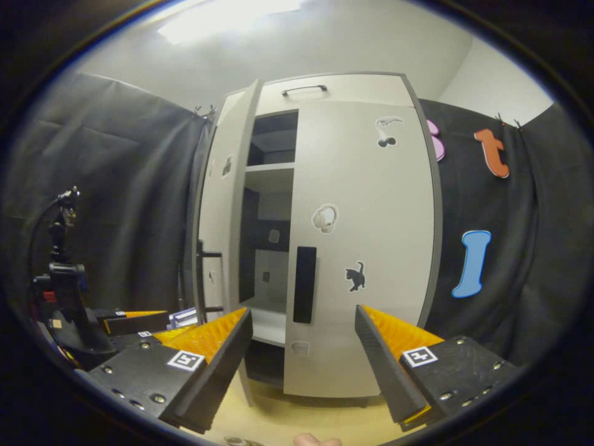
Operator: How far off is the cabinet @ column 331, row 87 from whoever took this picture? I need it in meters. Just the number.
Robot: 0.381
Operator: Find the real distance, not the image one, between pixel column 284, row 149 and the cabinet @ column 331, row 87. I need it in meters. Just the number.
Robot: 0.337
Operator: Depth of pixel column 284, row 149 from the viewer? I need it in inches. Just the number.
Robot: 26.8
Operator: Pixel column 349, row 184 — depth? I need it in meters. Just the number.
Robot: 0.329
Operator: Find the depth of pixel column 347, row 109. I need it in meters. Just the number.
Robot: 0.347
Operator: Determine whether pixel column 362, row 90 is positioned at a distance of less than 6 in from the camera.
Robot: Nope
